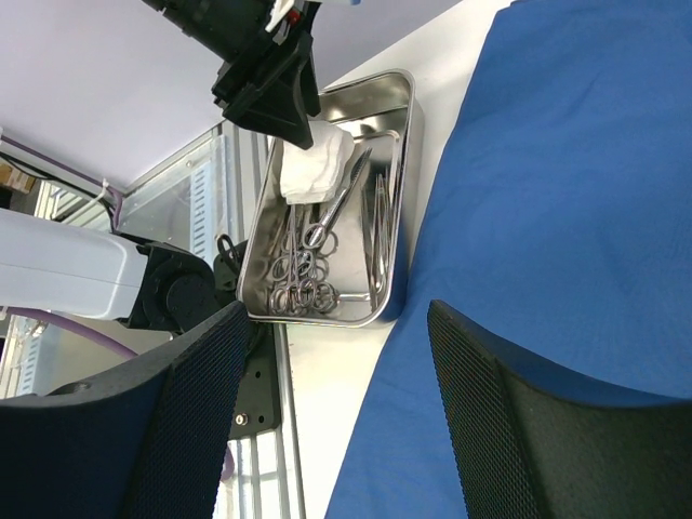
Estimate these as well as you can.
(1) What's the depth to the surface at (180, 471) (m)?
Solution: 0.090 m
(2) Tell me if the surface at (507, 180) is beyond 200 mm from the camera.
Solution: yes
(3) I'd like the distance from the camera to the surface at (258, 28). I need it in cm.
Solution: 28.4 cm
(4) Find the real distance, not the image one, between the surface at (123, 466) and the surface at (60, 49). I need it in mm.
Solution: 544 mm
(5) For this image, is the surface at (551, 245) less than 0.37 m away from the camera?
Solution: yes
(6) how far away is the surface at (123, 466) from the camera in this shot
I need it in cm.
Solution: 6.7 cm
